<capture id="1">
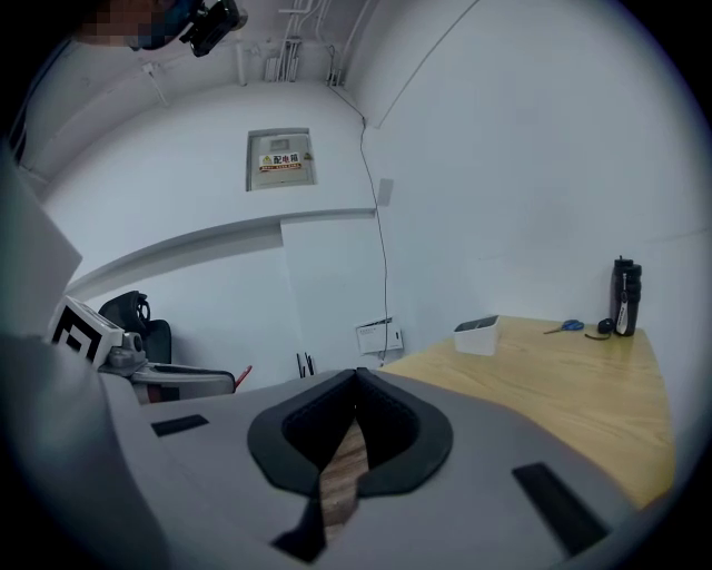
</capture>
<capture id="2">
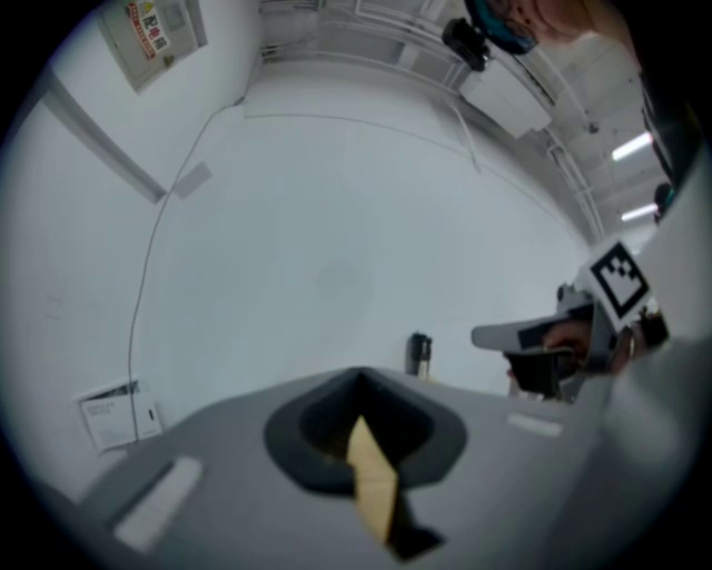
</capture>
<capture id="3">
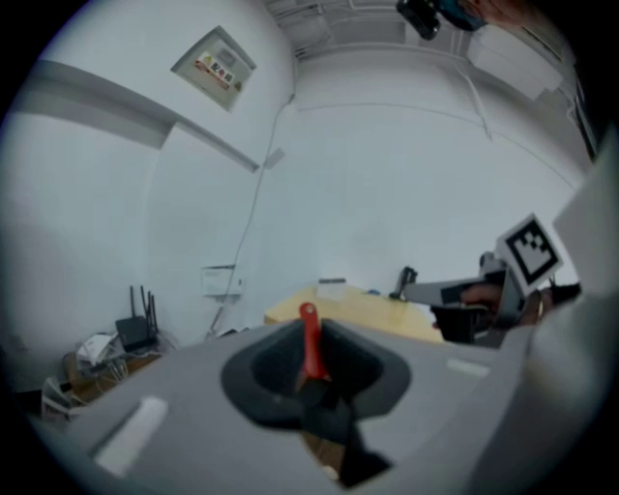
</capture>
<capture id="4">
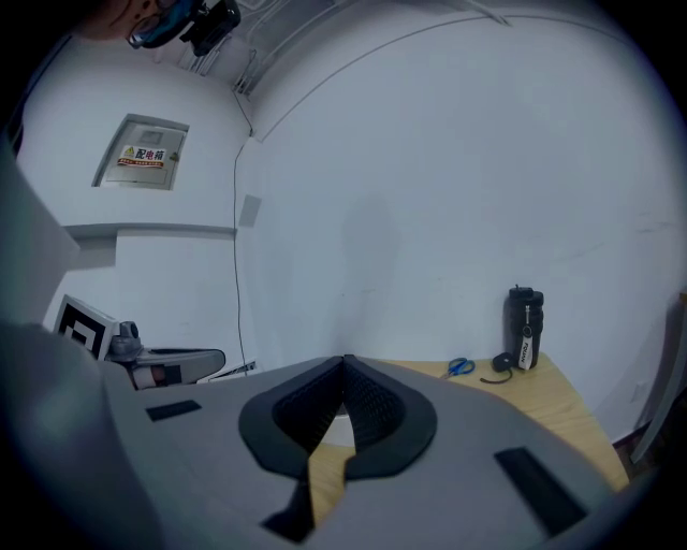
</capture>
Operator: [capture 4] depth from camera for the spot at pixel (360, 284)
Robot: roughly 54.2 centimeters
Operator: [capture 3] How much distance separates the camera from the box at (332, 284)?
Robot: roughly 57.6 centimeters
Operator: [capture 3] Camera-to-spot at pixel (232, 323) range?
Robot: roughly 105.1 centimeters
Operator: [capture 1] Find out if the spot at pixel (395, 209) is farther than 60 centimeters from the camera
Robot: yes
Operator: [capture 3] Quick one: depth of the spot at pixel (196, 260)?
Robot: roughly 74.2 centimeters
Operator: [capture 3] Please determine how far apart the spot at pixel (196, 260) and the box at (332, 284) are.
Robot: roughly 78.9 centimeters
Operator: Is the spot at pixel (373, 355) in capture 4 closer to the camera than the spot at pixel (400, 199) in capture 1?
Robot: yes
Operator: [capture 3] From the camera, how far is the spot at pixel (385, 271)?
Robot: roughly 80.2 centimeters
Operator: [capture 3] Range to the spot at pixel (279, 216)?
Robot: roughly 104.6 centimeters
